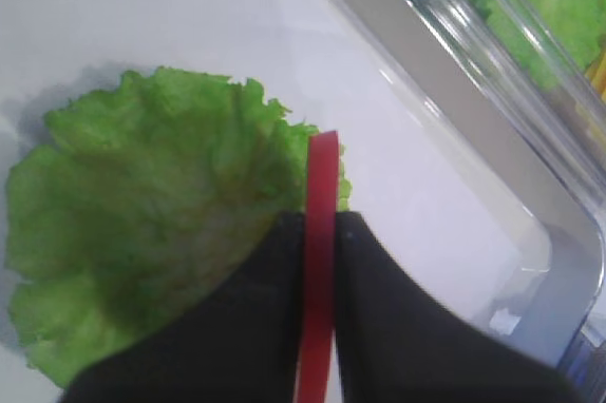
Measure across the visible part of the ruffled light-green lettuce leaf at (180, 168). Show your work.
Actual size ≈ 8.5 cm
Endpoints: (20, 276), (280, 102)
Size in the image = sqrt((280 - 20)^2 + (276 - 102)^2) = 313 px
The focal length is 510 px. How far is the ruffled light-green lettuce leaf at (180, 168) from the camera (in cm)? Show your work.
Distance from the camera = focal length * actual size / size in the image = 510 * 8.5 / 313 = 13.8 cm
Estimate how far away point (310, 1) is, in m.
0.219
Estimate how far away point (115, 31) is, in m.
0.184
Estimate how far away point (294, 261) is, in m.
0.094
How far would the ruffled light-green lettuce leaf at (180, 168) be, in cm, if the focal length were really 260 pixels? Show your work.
Distance from the camera = focal length * actual size / size in the image = 260 * 8.5 / 313 = 7.1 cm
